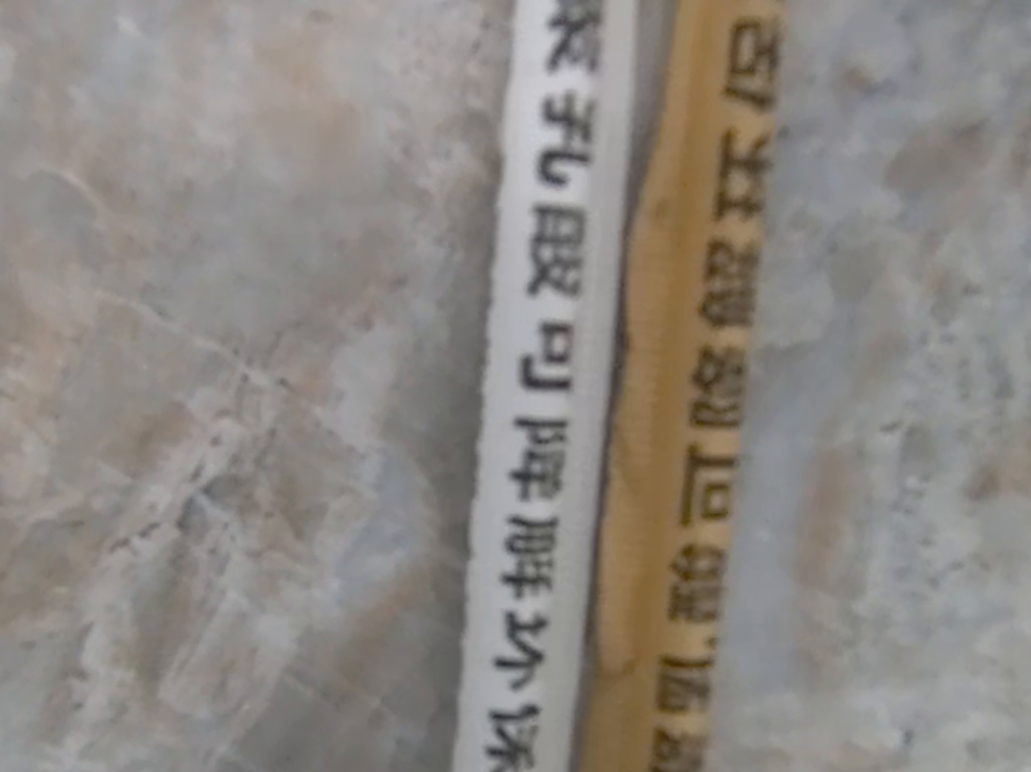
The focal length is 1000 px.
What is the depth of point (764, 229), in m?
0.09
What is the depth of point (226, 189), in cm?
8.2
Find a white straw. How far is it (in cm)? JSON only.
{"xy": [553, 418], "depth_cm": 8.3}
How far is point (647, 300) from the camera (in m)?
0.08
